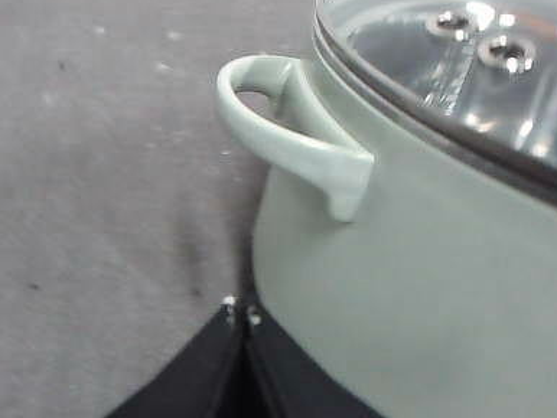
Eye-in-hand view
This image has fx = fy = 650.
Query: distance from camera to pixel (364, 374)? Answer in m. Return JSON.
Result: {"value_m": 0.226}
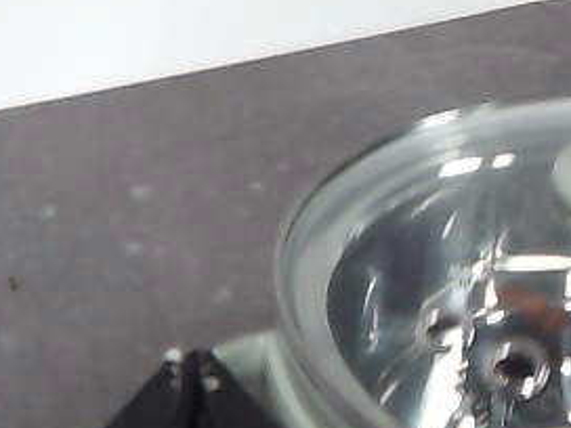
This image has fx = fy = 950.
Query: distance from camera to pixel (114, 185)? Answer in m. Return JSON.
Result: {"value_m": 0.663}
